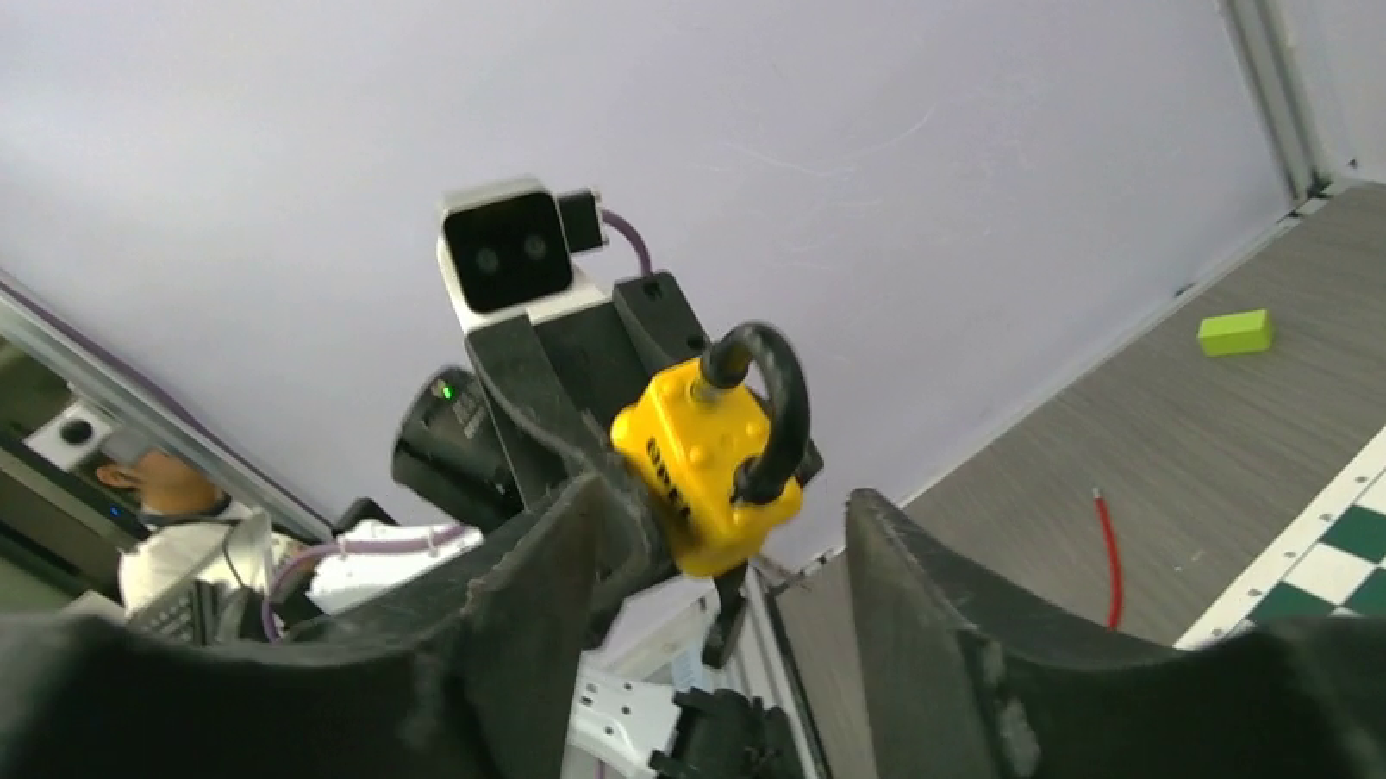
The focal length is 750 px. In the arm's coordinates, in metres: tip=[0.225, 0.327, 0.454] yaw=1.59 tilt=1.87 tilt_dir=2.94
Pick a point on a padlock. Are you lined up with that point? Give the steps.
Padlock: at (705, 474)
Going straight down, the gripper lands: below the picture
Gap right in the picture ~ -0.007 m
Gap up in the picture ~ 0.019 m
Picture right, in the arm's axes = (cos(yaw), sin(yaw)) = (cos(1.59), sin(1.59)) = (-0.019, 1.000)
Picture up, in the arm's axes = (-sin(yaw), cos(yaw)) = (-1.000, -0.019)
Move = gap right * picture right + gap up * picture up = -0.007 * (-0.019, 1.000) + 0.019 * (-1.000, -0.019) = (-0.019, -0.007) m
Goal = tip + move = (0.225, 0.327) + (-0.019, -0.007) = (0.206, 0.320) m
Length of the move = sqrt((-0.019)**2 + (-0.007)**2) = 0.02025 m
Lined up (within 0.02 m)? 0.02025 >= 0.02, so no
